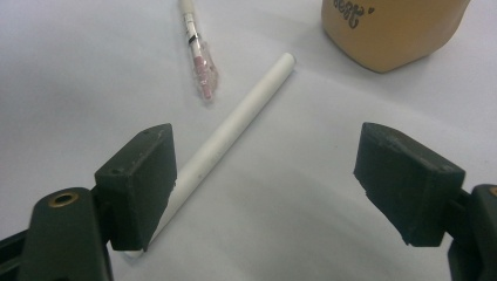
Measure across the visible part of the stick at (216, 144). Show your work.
True span ~ 1.2 cm
Edge pixels: (209, 138), (225, 152)
Apparent span = sqrt((225 - 209)**2 + (152 - 138)**2) = 21 px
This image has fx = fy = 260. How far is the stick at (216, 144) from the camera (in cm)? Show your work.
Distance = focal length * true span / apparent span = 260 * 1.2 / 21 = 14.9 cm
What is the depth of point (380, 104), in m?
0.151
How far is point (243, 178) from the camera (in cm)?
13.4
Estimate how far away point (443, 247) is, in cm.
10.6
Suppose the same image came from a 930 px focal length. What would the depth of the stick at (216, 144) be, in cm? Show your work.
Distance = focal length * true span / apparent span = 930 * 1.2 / 21 = 53.1 cm
